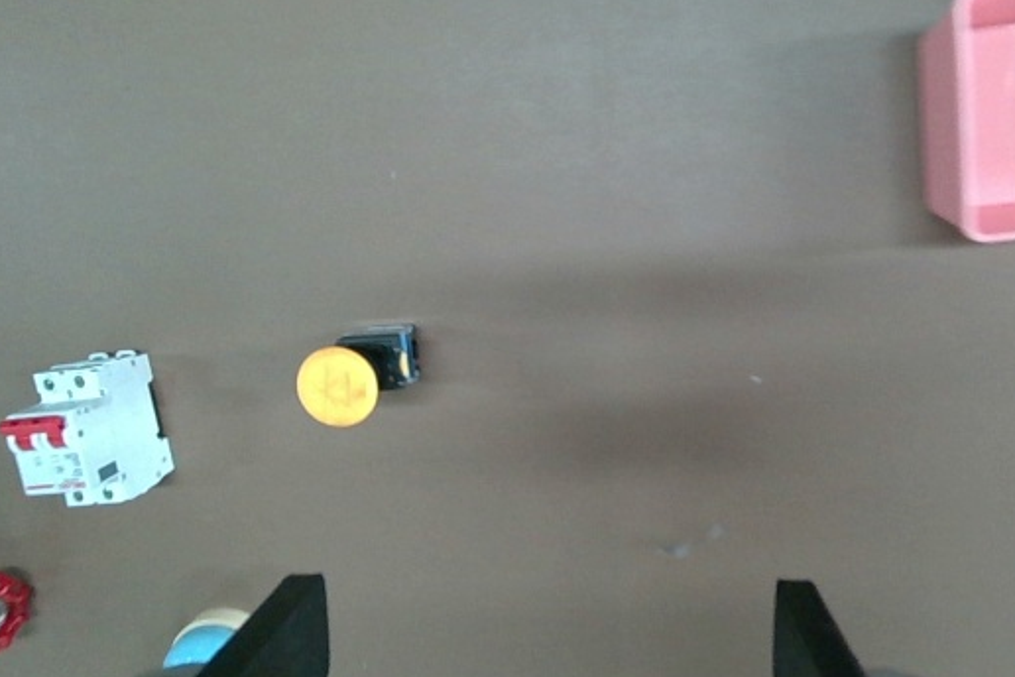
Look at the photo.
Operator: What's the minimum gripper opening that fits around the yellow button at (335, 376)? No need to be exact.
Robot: Just about 0.04m.
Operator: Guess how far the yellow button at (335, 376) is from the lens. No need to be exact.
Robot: Around 0.36m.
